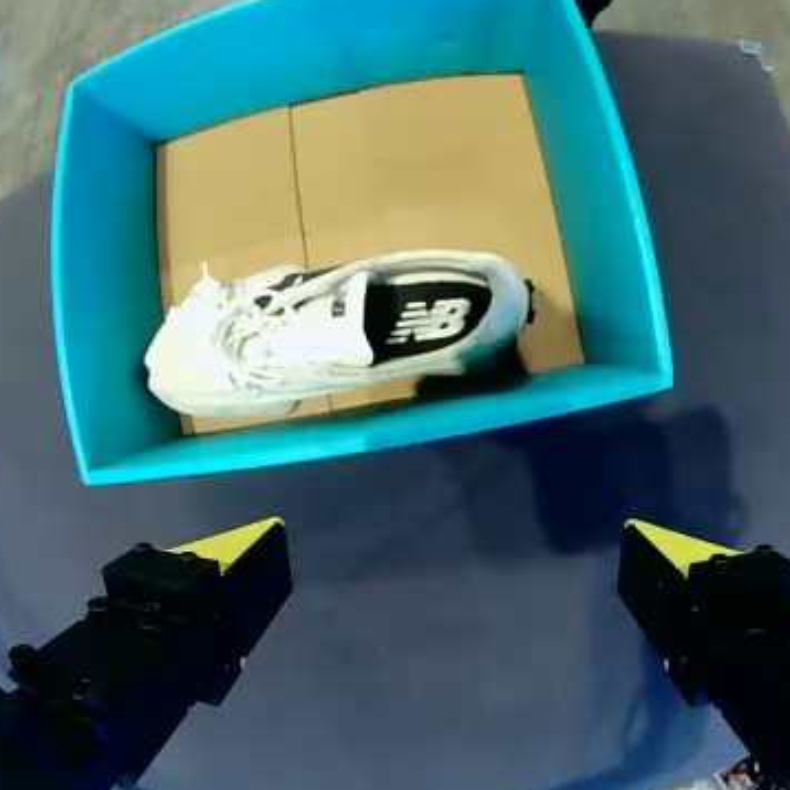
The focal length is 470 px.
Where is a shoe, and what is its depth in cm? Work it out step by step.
Pixel: (281, 336)
Edges: (331, 267), (342, 388)
Size in pixels = sqrt((342 - 331)^2 + (388 - 267)^2) = 121 px
True size ≈ 7.2 cm
Depth = focal length * true size / size in pixels = 470 * 7.2 / 121 = 28.0 cm
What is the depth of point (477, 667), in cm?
37.9
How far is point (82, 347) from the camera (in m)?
0.240
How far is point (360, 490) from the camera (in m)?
0.370
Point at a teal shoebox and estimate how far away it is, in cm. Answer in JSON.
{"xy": [442, 16], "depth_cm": 27.6}
